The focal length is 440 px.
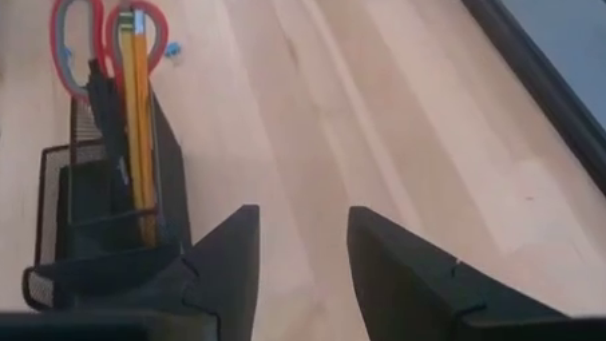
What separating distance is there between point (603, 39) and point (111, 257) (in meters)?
1.855

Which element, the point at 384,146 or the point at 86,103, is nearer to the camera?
the point at 86,103

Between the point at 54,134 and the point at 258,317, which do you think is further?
the point at 54,134

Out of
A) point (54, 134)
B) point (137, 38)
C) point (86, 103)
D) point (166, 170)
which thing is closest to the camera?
point (137, 38)

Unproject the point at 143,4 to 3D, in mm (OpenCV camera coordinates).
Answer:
(-99, -103, 260)

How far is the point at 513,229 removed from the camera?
0.346 m

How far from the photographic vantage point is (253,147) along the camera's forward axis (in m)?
0.377

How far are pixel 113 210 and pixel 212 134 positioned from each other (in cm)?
11.7

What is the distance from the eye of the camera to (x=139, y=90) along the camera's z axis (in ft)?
0.890

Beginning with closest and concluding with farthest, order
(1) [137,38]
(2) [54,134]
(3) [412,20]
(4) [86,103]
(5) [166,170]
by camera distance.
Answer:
1. (1) [137,38]
2. (4) [86,103]
3. (5) [166,170]
4. (2) [54,134]
5. (3) [412,20]

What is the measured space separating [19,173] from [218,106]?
0.604ft

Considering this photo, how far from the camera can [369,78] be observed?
16.35 inches

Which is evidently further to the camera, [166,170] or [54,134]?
[54,134]

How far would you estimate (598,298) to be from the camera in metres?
0.321

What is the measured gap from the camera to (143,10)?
259 millimetres

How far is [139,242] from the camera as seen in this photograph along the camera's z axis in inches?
10.85

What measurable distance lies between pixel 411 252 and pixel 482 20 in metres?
0.426

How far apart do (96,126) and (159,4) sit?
0.754 ft

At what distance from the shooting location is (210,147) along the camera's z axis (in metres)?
0.376

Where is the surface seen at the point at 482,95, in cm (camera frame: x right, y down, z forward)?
(16.1, -6.8, 40.7)

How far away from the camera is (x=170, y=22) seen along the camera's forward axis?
17.68 inches

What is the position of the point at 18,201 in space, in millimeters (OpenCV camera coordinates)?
(-240, 26, 347)

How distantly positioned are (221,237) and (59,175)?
1.029 ft
